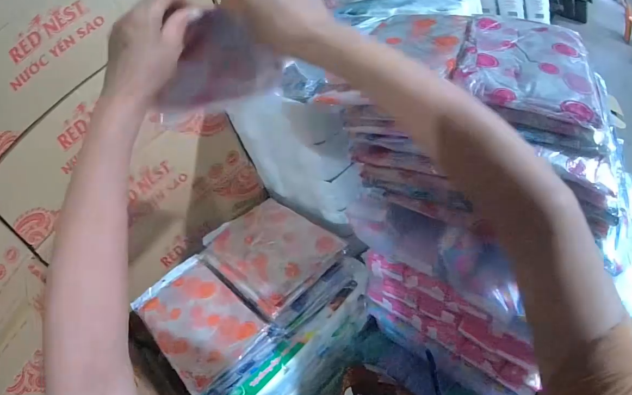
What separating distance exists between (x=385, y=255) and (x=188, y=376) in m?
0.44

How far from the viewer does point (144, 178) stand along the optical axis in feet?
2.36

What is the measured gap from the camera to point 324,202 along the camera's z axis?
739mm

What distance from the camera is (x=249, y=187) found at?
36.70 inches

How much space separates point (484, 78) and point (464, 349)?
0.45m

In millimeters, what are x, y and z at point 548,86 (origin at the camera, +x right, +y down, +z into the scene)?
(284, -147, 321)

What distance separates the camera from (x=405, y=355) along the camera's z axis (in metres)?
0.68

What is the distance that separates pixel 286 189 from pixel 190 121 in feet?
0.95

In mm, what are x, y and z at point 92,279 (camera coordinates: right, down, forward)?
(-142, 47, 173)

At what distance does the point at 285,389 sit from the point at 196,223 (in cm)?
48.9

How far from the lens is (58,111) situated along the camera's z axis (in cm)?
50.5

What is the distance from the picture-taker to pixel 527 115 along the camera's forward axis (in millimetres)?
321

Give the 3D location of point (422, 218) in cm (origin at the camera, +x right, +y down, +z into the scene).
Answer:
(15.9, 2.9, 48.2)

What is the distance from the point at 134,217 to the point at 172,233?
0.392 ft

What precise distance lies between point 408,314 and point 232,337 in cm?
34.8

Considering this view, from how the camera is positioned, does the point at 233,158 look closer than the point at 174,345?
No

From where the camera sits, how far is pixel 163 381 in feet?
2.37

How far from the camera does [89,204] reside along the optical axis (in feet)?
0.60

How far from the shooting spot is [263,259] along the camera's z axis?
69.1 centimetres
